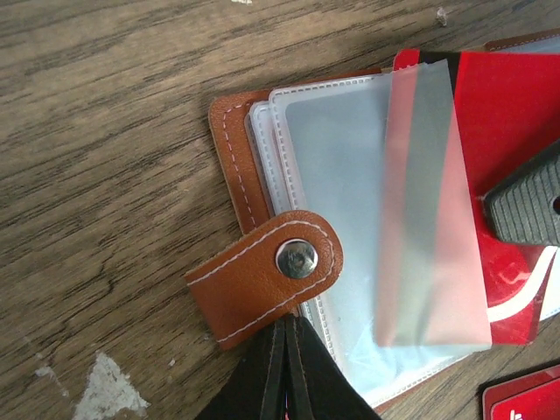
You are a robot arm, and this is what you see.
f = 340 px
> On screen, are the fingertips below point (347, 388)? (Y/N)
N
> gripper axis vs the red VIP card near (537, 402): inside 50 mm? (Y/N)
N
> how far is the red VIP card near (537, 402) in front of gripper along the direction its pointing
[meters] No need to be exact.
0.02 m
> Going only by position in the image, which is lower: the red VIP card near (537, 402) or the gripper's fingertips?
the red VIP card near (537, 402)
